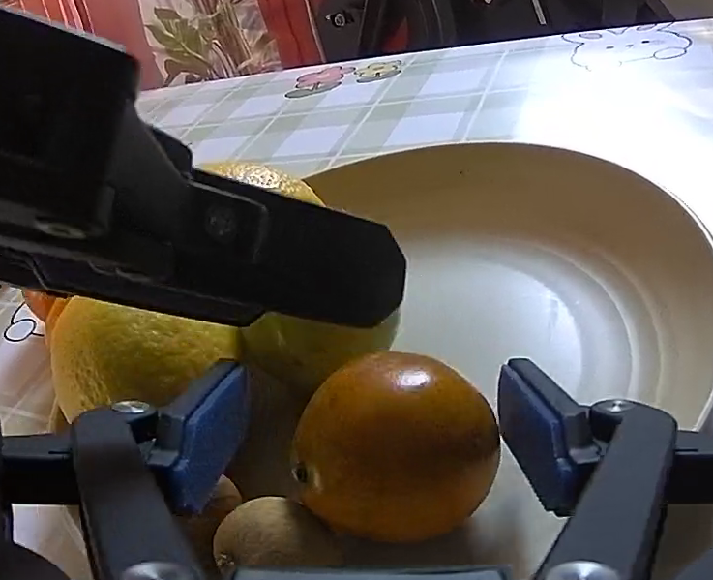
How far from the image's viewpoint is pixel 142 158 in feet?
0.325

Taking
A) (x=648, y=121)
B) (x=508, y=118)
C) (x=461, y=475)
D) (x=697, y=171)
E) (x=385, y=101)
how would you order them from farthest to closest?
(x=385, y=101) > (x=508, y=118) > (x=648, y=121) > (x=697, y=171) > (x=461, y=475)

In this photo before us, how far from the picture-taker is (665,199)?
0.200m

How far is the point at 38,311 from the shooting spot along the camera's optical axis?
0.905ft

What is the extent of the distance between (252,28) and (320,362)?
107.1 centimetres

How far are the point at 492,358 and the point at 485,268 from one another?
0.043 metres

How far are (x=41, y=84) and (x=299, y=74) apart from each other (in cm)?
42.0

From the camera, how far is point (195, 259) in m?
0.110

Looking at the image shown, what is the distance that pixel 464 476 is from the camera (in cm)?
12.9

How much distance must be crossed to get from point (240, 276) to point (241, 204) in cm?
1.2

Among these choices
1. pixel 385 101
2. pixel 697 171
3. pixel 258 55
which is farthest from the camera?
pixel 258 55

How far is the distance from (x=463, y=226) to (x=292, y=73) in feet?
0.905

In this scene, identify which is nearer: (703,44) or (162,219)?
(162,219)

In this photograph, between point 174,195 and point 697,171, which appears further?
point 697,171

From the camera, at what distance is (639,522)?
0.225 ft

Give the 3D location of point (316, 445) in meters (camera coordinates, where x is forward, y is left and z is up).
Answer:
(0.134, 0.007, -0.029)

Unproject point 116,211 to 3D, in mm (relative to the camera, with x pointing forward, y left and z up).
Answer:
(99, 34, 11)

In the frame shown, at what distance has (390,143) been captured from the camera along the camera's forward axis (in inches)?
13.71

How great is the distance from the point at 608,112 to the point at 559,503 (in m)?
0.259

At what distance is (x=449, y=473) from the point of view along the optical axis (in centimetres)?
12.8

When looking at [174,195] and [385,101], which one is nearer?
[174,195]

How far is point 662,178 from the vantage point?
25.8cm

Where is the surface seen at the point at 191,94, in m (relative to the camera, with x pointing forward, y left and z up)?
(0.517, 0.124, 0.143)
